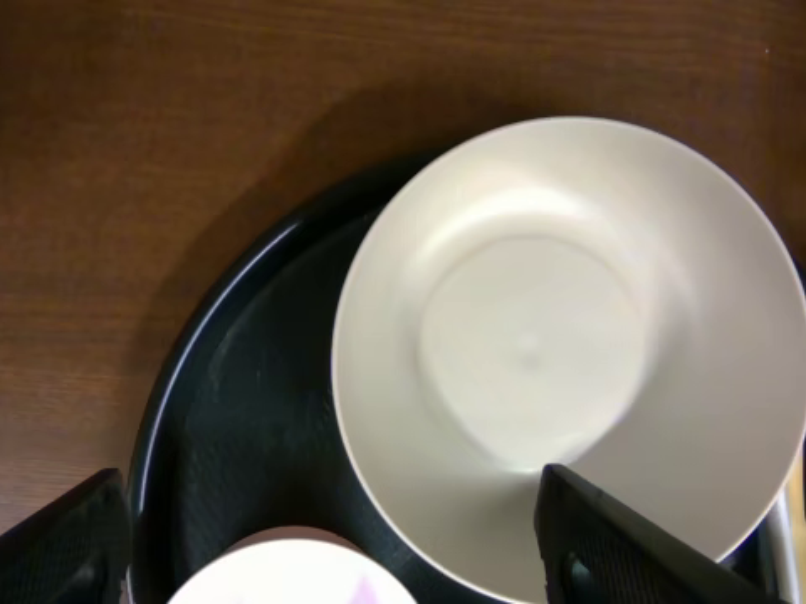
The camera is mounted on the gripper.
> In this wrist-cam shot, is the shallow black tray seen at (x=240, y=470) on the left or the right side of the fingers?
Left, I think.
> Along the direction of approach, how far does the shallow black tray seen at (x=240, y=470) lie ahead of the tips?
It's 5.1 in.
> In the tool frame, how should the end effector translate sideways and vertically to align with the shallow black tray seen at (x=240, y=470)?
You'd move 1.8 in to the left and 4.6 in down.
